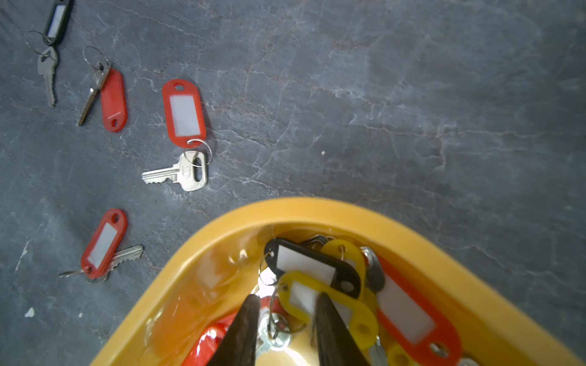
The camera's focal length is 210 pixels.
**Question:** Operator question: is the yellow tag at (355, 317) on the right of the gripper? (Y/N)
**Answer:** Y.

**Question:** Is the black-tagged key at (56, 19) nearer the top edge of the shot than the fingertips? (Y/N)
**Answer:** Y.

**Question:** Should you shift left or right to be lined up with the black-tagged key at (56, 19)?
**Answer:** It's left for the black-tagged key at (56, 19).

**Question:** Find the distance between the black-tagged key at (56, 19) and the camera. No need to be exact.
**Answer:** It's about 19 centimetres away.

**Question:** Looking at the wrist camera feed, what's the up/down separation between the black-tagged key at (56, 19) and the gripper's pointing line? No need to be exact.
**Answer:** Just 13 centimetres up.

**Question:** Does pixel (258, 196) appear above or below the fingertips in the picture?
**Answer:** Pixel (258, 196) appears above the fingertips in the picture.

